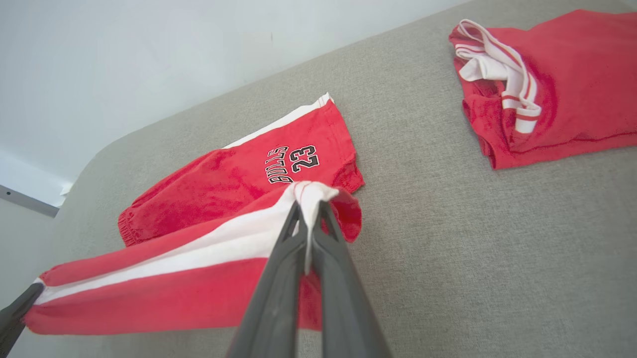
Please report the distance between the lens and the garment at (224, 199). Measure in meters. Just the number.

0.289

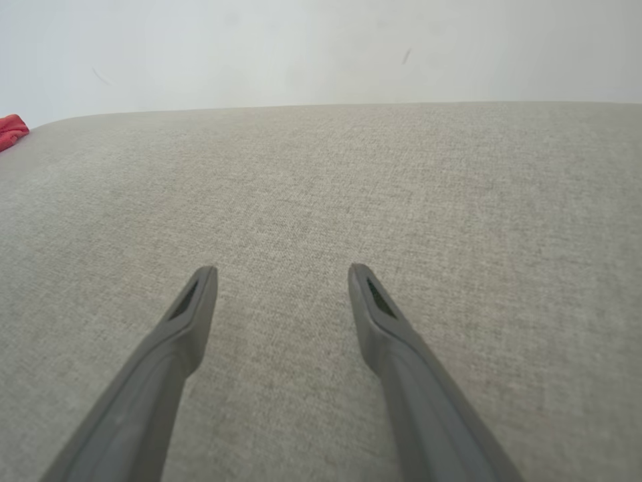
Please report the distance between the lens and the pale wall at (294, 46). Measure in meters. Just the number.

0.459

